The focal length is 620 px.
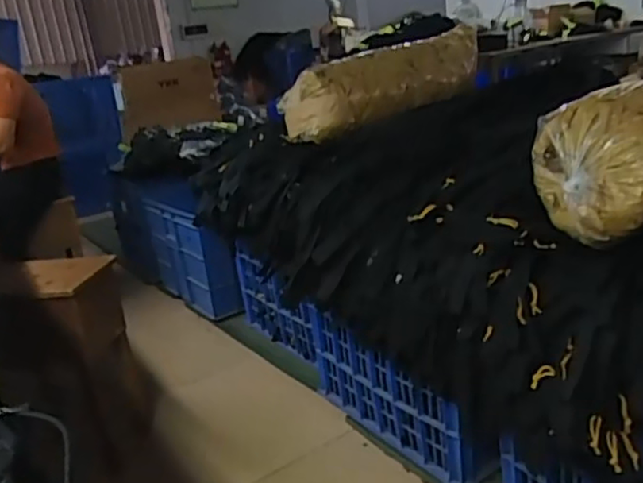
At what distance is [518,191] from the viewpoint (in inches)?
47.14

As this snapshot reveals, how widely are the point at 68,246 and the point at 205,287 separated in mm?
643

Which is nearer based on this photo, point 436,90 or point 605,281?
point 605,281

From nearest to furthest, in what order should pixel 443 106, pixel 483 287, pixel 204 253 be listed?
pixel 483 287
pixel 443 106
pixel 204 253

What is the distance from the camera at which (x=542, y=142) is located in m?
1.038

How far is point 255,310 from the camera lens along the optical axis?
2.339 m

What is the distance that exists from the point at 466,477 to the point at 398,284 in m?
0.520

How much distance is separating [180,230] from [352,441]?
1.197 metres

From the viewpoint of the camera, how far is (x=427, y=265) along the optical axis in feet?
3.866

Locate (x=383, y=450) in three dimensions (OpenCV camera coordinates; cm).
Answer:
(16.2, 55.0, 164.9)

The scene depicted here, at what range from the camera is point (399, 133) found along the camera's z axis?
142.9cm

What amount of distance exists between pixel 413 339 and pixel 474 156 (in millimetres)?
399

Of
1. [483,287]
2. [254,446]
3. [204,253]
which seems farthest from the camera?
[204,253]

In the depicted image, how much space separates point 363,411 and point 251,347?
0.796 m

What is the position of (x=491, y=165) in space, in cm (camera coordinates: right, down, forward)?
(34.5, -15.4, 126.5)

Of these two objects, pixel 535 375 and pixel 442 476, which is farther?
pixel 442 476

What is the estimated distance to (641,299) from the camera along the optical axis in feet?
2.890

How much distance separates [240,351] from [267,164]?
90.5 centimetres

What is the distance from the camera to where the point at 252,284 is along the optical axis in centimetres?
227.5

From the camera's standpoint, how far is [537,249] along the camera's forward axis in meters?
1.039

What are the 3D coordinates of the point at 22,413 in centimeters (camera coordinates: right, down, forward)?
(-21.9, 12.6, 45.9)

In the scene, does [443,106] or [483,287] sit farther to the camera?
[443,106]

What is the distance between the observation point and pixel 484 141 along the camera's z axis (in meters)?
1.320
